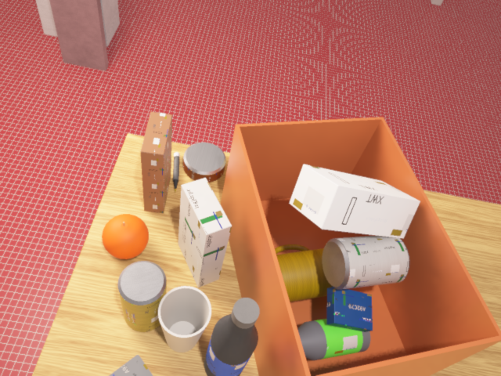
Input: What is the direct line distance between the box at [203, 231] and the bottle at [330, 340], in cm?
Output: 24.8 cm
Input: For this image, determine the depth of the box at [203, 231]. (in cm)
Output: 59.6 cm
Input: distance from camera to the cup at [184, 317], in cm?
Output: 67.9 cm
